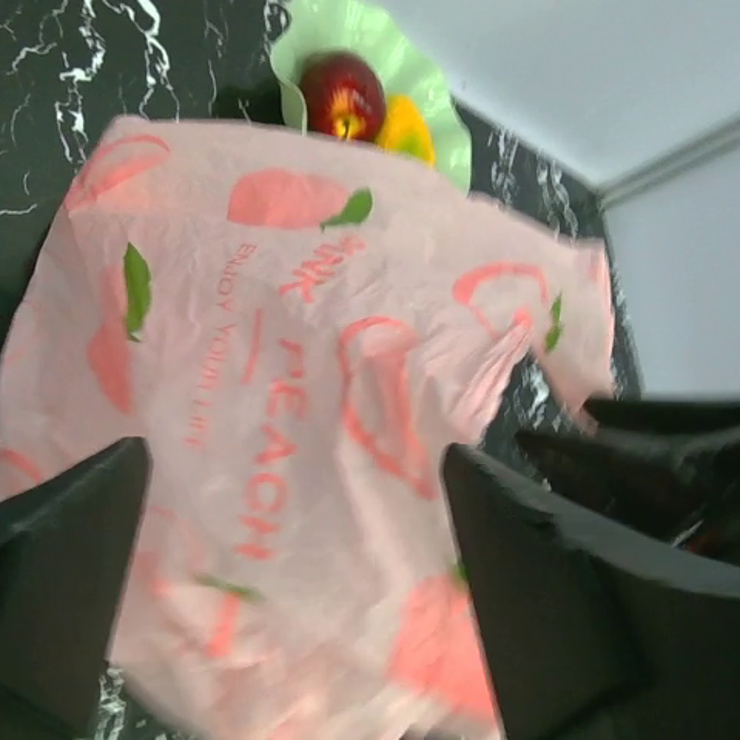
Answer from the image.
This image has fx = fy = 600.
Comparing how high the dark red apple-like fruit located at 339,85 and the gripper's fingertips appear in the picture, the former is higher.
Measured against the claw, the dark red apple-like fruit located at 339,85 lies right.
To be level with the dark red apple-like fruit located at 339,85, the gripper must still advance 16.0 inches.
